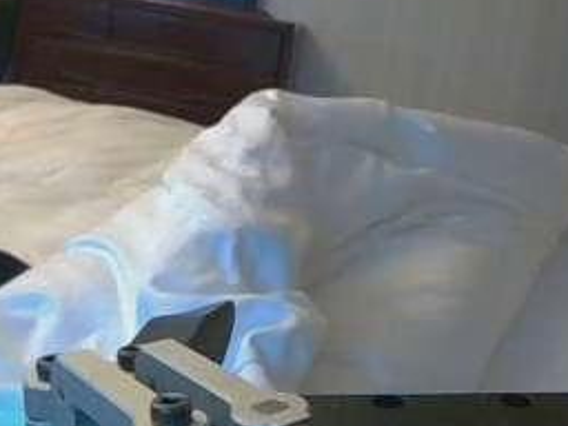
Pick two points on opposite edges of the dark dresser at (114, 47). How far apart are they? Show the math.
Physical span ~ 113.7 cm
Edge pixels: (17, 32), (286, 76)
Span in the image = sqrt((286 - 17)**2 + (76 - 32)**2) = 273 px
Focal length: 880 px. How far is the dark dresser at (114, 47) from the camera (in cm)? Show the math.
Distance from the camera = focal length * physical span / span in the image = 880 * 113.7 / 273 = 366.5 cm
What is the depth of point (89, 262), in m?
0.641
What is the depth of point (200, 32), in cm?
365.8
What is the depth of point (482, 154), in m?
1.234
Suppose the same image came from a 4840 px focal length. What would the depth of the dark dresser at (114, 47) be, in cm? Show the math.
Distance from the camera = focal length * physical span / span in the image = 4840 * 113.7 / 273 = 2015.8 cm
